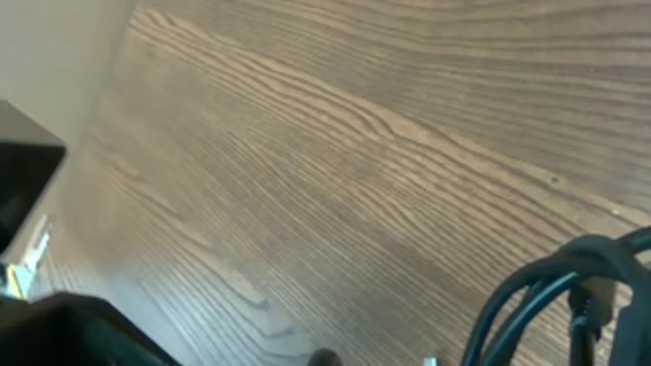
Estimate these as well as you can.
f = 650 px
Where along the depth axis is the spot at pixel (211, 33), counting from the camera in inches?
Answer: The range from the camera to the spot at pixel (211, 33) is 25.5 inches.
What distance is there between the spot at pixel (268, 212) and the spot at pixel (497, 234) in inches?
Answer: The spot at pixel (497, 234) lies at a distance from the spot at pixel (268, 212) of about 8.2 inches.
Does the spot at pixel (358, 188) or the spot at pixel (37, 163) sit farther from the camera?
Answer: Checking the spot at pixel (358, 188) against the spot at pixel (37, 163), the farther from the camera turns out to be the spot at pixel (358, 188).
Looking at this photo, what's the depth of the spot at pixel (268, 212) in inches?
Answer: By my estimate, the spot at pixel (268, 212) is 20.0 inches from the camera.
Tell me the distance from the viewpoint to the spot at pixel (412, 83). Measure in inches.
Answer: The estimated depth of the spot at pixel (412, 83) from the camera is 16.8 inches.
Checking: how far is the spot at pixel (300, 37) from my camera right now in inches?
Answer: From the viewpoint of this photo, the spot at pixel (300, 37) is 21.1 inches away.
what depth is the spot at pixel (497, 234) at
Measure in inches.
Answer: The spot at pixel (497, 234) sits 13.8 inches from the camera.
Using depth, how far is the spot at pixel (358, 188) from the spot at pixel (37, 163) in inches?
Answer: The distance from the spot at pixel (358, 188) to the spot at pixel (37, 163) is 11.2 inches.
